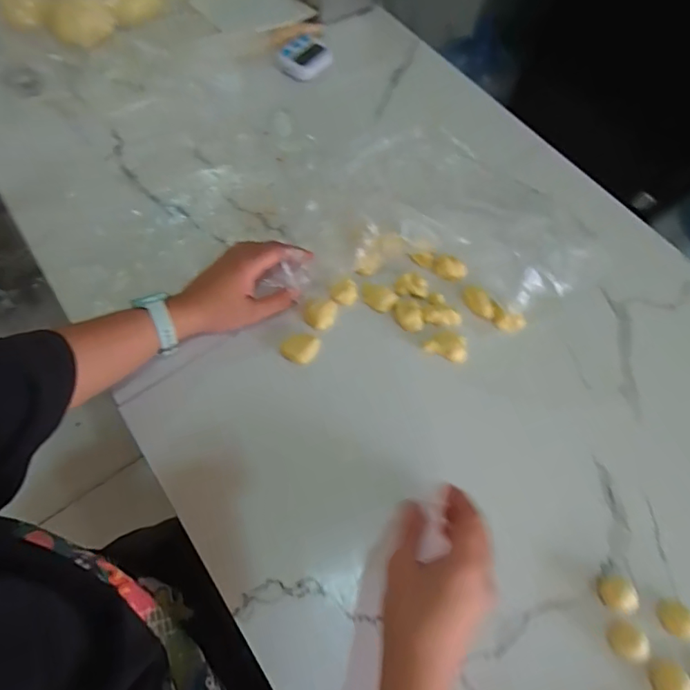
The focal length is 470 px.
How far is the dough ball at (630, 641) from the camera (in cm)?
36.9
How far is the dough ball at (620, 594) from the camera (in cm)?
38.6
